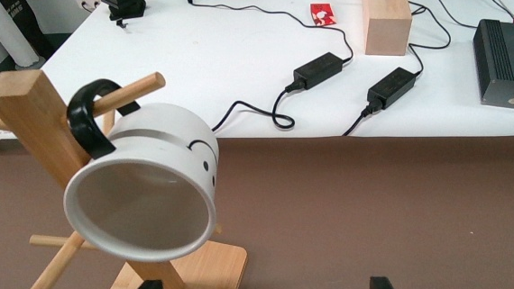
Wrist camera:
Q: To push the post at pixel (x=36, y=128) away from the cup at pixel (x=144, y=194), which side of the post at pixel (x=36, y=128) does my hand go on, left or right, from the camera's view?
(a) right
(b) left
A: (a)
Q: If you spun the picture half a turn, which of the cup at pixel (x=144, y=194) or the post at pixel (x=36, y=128) would sit higher in the frame?
(a) the cup
(b) the post
A: (a)
Q: Suppose the cup at pixel (x=144, y=194) gets carried past the post at pixel (x=36, y=128) to its far side. Would it go right or left across the image?
(a) left
(b) right
A: (a)
